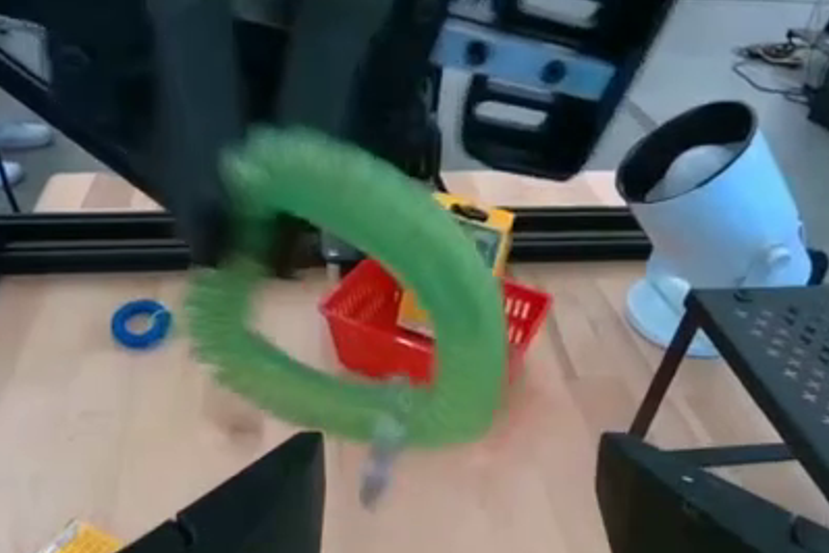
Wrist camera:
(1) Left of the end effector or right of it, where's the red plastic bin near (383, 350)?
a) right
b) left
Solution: b) left
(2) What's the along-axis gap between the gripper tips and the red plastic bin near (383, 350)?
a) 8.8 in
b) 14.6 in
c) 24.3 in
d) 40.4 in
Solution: b) 14.6 in
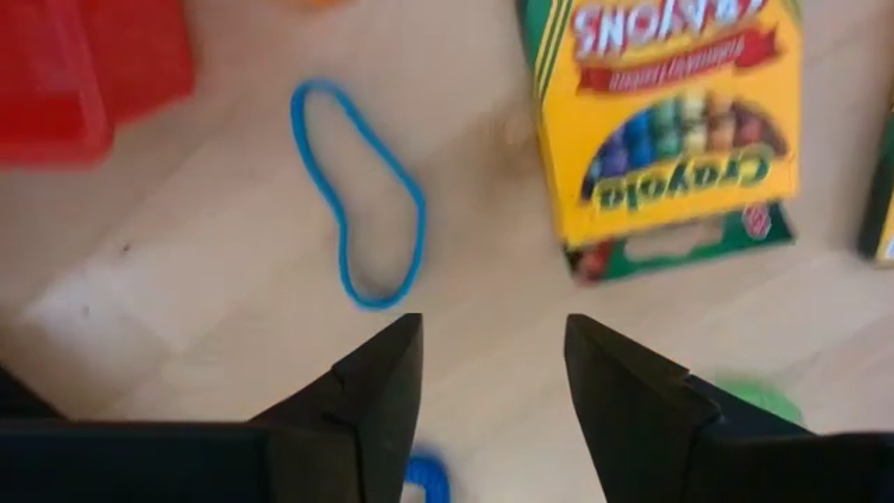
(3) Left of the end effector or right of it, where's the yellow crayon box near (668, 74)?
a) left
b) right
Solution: b) right
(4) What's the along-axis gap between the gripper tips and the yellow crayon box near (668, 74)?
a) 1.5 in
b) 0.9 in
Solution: a) 1.5 in
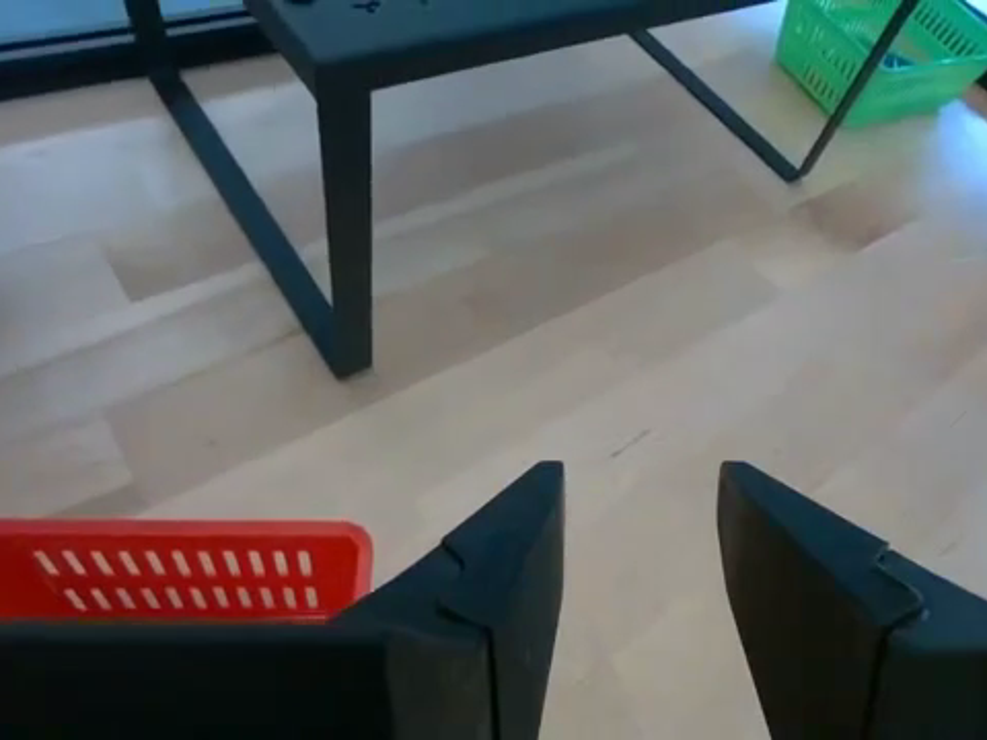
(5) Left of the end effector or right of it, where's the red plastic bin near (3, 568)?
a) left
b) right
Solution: a) left
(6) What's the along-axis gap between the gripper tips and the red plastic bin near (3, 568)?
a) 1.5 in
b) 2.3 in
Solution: b) 2.3 in
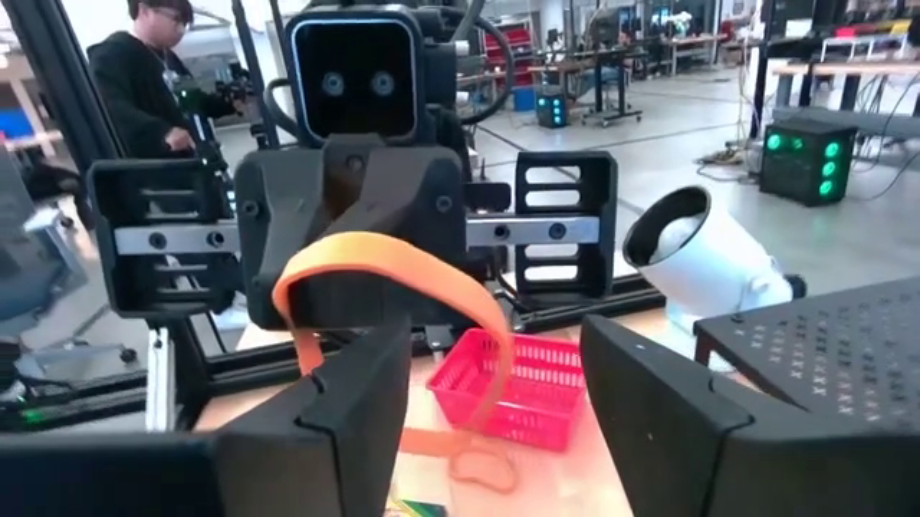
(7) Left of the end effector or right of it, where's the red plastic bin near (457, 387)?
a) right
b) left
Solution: b) left
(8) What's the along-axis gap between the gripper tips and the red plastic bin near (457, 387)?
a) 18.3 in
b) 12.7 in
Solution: b) 12.7 in
